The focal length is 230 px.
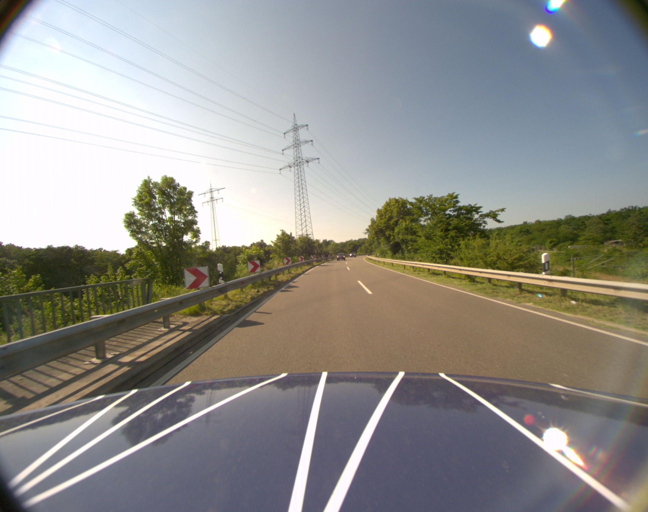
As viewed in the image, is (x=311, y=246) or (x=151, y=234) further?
(x=311, y=246)

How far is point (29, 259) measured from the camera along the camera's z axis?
64.8 metres

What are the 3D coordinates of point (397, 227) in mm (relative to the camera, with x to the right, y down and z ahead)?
(9540, -4116, 29976)

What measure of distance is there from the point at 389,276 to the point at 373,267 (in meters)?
7.78

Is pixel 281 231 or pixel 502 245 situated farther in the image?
pixel 281 231

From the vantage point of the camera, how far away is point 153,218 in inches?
502

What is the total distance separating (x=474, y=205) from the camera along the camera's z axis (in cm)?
2154

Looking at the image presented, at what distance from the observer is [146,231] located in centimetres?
1374

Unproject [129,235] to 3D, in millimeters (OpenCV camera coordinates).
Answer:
(-10780, -1244, 12509)

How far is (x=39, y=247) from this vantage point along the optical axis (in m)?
67.7

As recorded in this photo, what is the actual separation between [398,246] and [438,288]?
25.4m

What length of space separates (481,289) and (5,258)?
4229 inches

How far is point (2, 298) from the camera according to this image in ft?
24.9

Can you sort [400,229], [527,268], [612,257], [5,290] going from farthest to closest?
[612,257] → [400,229] → [527,268] → [5,290]

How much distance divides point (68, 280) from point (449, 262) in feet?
365

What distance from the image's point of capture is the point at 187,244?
44.3 ft

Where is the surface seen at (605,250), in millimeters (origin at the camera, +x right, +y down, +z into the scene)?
(73994, -2023, 60028)

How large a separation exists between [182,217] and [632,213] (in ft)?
361

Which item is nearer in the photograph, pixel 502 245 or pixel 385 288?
pixel 385 288

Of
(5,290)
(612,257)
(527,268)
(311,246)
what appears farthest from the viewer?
(612,257)

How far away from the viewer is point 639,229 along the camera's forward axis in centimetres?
6388

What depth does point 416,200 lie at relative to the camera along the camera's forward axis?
2350cm

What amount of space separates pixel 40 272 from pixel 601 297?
4139 inches
